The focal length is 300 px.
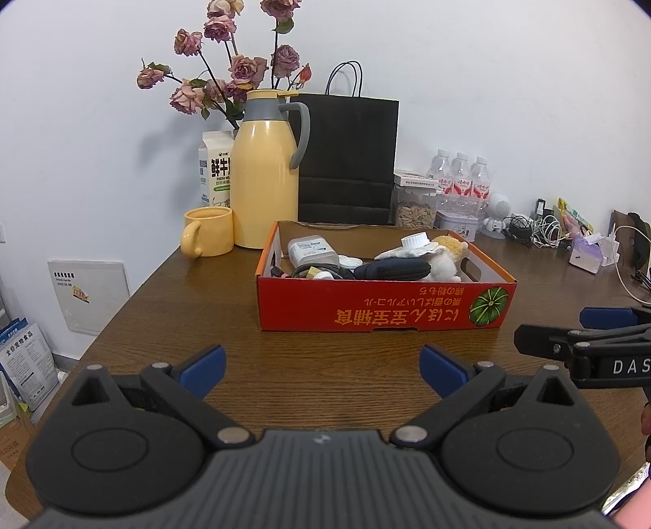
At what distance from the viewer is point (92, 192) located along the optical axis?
754 millimetres

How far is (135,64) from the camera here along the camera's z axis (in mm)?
608

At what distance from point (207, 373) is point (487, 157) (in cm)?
92.7

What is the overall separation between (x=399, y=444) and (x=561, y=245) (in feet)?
3.45

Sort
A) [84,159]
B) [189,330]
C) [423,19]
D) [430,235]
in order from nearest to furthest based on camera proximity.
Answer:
1. [189,330]
2. [430,235]
3. [423,19]
4. [84,159]

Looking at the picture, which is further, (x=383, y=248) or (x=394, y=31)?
(x=394, y=31)

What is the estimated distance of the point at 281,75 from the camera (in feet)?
1.73

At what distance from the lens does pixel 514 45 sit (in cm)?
60.3

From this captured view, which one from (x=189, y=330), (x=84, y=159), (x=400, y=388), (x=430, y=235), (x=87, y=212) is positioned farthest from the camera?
(x=87, y=212)

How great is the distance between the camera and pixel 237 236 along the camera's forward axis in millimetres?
586

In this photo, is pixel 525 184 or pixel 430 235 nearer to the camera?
pixel 430 235

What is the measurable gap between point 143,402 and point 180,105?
0.58 m

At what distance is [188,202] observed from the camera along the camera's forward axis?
2.611ft

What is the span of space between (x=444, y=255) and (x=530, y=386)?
340 millimetres

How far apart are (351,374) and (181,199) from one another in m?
0.73

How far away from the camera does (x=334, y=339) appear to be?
34.1cm

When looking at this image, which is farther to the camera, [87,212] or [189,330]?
[87,212]

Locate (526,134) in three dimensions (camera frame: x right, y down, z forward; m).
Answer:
(0.643, -0.435, 0.730)

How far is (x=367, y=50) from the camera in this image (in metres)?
0.64

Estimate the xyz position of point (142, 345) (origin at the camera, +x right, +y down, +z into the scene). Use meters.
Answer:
(-0.210, 0.086, 0.302)

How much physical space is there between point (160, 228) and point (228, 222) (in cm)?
41.7

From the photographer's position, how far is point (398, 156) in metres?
0.77

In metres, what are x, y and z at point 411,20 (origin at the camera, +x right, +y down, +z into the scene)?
(0.242, -0.693, 0.598)
